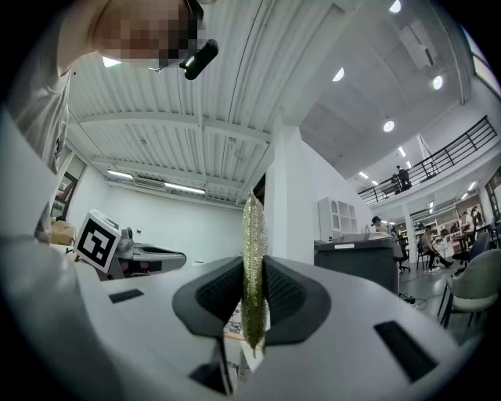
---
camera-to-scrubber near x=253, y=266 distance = 9 cm
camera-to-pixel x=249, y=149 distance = 212 cm
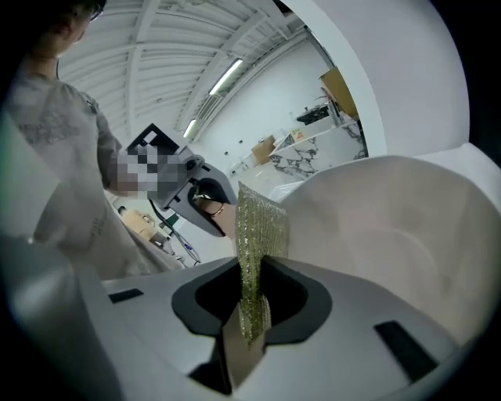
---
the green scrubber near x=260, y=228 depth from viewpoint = 10 cm
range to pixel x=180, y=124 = 320 cm
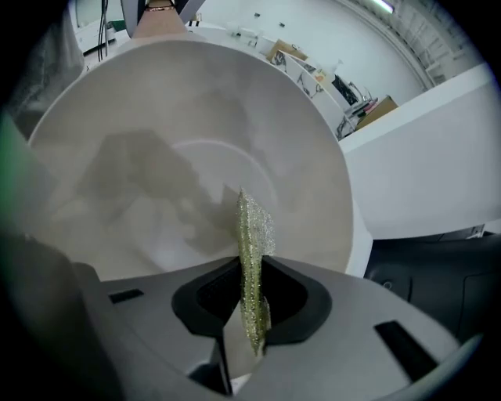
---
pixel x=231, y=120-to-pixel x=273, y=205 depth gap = 4 cm
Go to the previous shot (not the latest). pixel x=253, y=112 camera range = 346 cm
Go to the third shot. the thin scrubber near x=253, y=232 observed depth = 10 cm
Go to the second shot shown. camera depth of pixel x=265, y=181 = 288 cm
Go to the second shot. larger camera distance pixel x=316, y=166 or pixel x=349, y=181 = pixel x=316, y=166
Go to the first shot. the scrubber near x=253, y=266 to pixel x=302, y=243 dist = 80 cm
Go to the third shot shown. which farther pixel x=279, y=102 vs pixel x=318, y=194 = pixel x=318, y=194
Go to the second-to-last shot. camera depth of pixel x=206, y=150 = 490 cm
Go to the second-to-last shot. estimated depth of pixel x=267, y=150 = 352 cm
